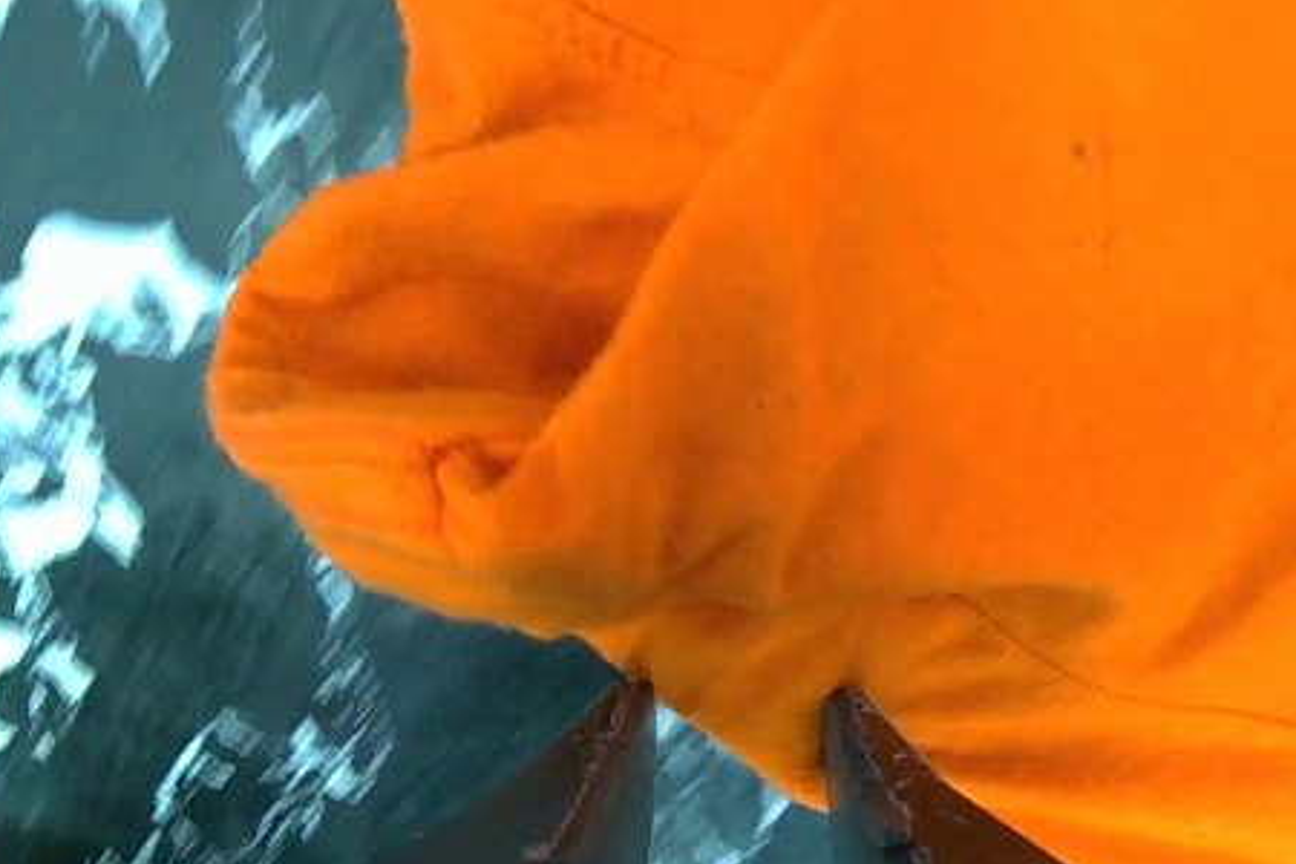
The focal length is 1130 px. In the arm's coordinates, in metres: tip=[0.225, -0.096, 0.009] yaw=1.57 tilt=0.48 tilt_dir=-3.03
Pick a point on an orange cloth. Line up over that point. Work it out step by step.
Orange cloth: at (1081, 318)
Going straight down, the gripper lands at: (736, 720)
Offset right in the image ≈ 0.040 m
Offset up in the image ≈ 0.053 m
Image right, in the arm's axes = (cos(yaw), sin(yaw)) = (cos(1.57), sin(1.57)) = (0.001, 1.000)
Image up, in the arm's axes = (-sin(yaw), cos(yaw)) = (-1.000, 0.001)
Move = offset right × image right + offset up × image up = 0.040 × (0.001, 1.000) + 0.053 × (-1.000, 0.001) = (-0.053, 0.040) m
Target = tip + move = (0.225, -0.096) + (-0.053, 0.040) = (0.172, -0.056) m
Distance to move = √((-0.053)² + 0.040²) = 0.066 m
Lined up before the move (within 0.02 m)? 0.066 ≥ 0.02, so no
